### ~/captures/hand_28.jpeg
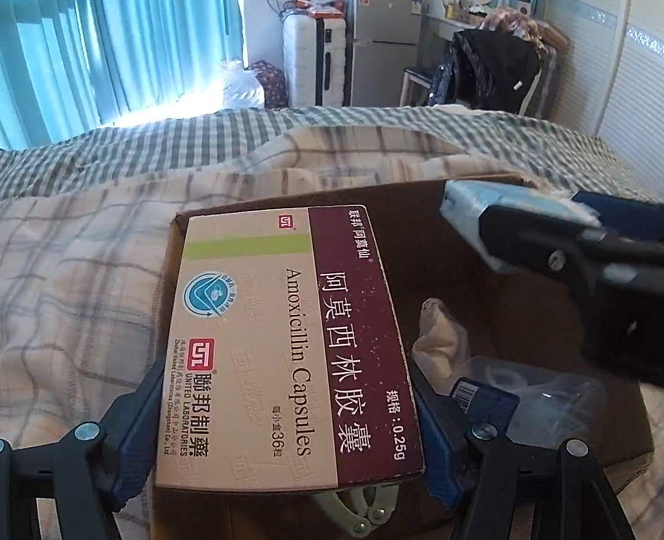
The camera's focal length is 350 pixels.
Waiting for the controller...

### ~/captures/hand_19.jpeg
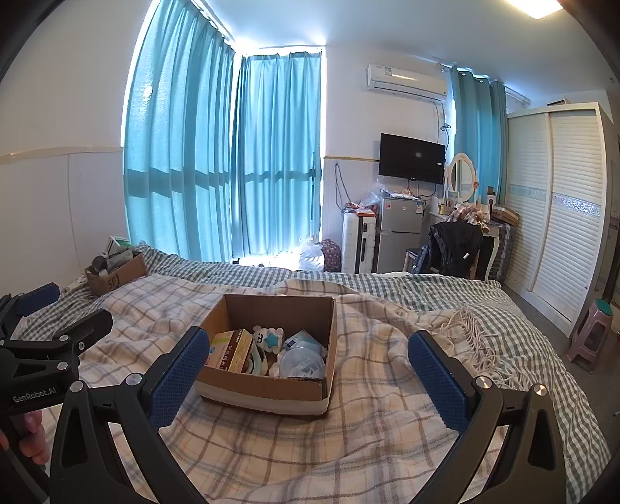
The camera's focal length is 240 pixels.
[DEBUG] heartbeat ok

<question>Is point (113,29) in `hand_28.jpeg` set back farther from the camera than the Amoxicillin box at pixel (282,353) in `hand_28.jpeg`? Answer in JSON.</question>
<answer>{"value": true}</answer>
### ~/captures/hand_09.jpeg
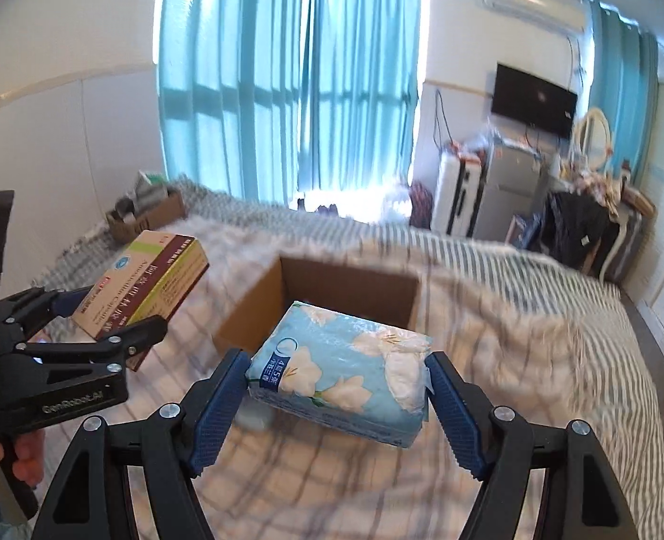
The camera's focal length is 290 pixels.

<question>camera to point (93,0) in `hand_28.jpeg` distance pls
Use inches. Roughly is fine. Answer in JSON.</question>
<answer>{"value_in": 47}</answer>
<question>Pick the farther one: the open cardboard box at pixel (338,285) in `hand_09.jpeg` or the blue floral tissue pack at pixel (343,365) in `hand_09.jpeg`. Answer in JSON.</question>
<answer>{"value": "open cardboard box"}</answer>
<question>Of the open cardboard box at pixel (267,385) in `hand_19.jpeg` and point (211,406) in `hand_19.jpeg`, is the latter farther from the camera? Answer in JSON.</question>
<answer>{"value": true}</answer>
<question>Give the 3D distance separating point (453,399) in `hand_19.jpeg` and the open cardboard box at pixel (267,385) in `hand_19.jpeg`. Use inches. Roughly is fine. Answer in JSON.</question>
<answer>{"value_in": 10}</answer>
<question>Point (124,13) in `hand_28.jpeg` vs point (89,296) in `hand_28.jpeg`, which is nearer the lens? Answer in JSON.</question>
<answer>{"value": "point (89,296) in `hand_28.jpeg`"}</answer>
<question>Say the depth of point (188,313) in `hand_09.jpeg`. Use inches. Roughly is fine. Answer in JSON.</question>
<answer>{"value_in": 17}</answer>
